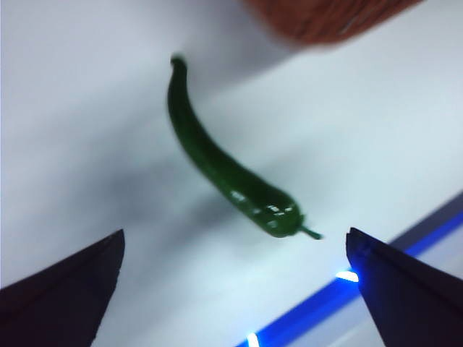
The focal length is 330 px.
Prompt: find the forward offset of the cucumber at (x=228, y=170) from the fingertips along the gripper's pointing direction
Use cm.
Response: 10.3 cm.

